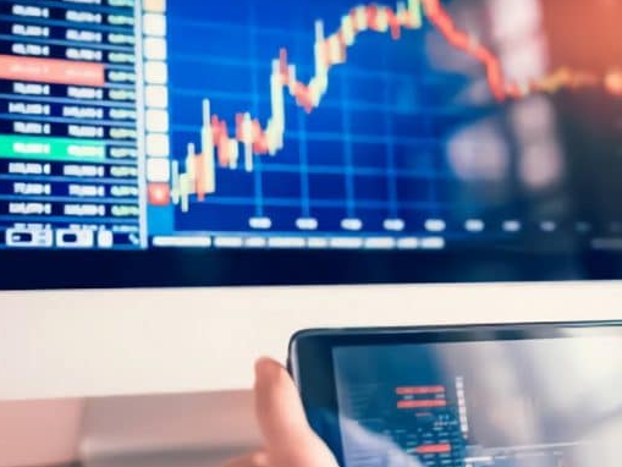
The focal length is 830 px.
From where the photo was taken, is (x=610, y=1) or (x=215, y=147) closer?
(x=215, y=147)

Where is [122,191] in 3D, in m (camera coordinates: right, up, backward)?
(-0.12, 0.03, -0.56)

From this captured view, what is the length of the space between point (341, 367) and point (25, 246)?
0.75ft

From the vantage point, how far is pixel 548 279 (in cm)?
68

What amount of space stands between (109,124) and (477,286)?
30cm

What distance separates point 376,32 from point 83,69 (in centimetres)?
23

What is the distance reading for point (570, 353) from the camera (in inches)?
19.6

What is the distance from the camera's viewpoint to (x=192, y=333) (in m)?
0.56

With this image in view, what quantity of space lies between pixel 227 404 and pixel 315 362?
323mm

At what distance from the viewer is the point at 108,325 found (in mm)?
539

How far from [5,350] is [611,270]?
49 centimetres

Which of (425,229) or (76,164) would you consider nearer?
(76,164)

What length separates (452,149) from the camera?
670 millimetres

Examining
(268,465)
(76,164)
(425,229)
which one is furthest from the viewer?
(425,229)

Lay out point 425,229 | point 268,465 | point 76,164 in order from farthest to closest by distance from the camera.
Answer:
1. point 425,229
2. point 76,164
3. point 268,465

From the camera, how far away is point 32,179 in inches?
21.3

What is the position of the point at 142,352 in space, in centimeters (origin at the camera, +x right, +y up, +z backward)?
(-11, -8, -55)

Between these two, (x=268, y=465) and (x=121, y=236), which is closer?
(x=268, y=465)

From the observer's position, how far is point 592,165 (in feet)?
2.38

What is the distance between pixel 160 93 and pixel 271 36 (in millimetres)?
98

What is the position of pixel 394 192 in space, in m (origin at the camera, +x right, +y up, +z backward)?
(0.06, 0.03, -0.65)

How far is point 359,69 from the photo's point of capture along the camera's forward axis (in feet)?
2.12

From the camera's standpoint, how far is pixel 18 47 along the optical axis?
1.79ft
